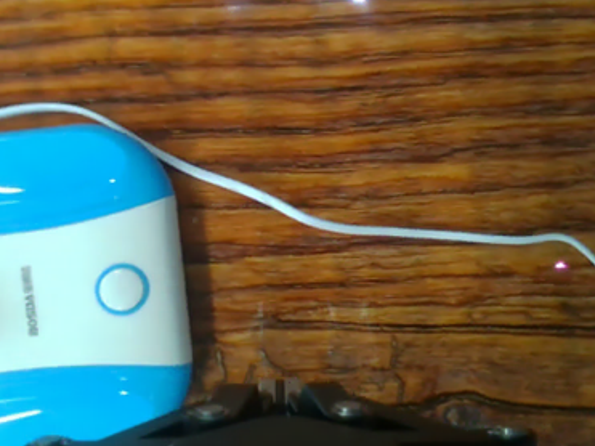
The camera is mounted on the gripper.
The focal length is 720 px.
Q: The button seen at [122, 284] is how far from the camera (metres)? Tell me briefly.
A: The camera sees the button seen at [122, 284] at a depth of 0.362 metres.
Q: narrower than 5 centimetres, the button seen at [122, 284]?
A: Yes
